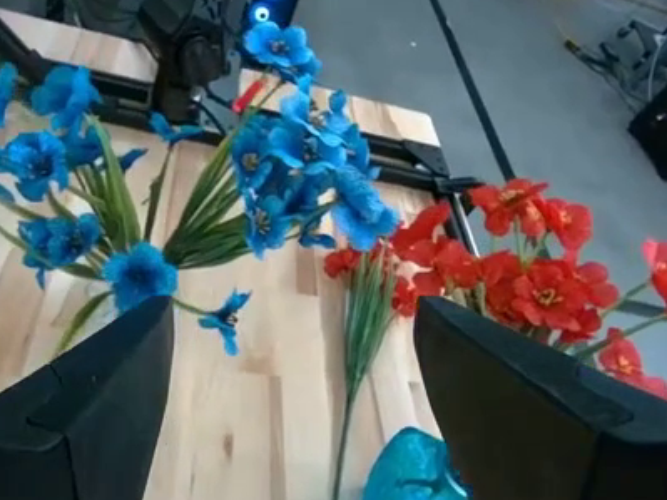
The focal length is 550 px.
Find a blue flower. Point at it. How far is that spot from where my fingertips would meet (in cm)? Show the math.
Where the fingertips would meet: pixel (310, 323), depth ≈ 10.9 cm
Blue flower: pixel (137, 271), depth ≈ 26.0 cm
Forward = object depth - fingertip depth = 26.0 - 10.9 = 15.1 cm
Right of the fingertips ≈ -6.8 cm
Down from the fingertips ≈ 0.1 cm
Distance = √(forward² + right² + down²) = √(15.1² + (-6.8)² + 0.1²) = 16.6 cm
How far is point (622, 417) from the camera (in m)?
0.06
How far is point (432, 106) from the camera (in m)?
2.63
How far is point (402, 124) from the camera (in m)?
0.83
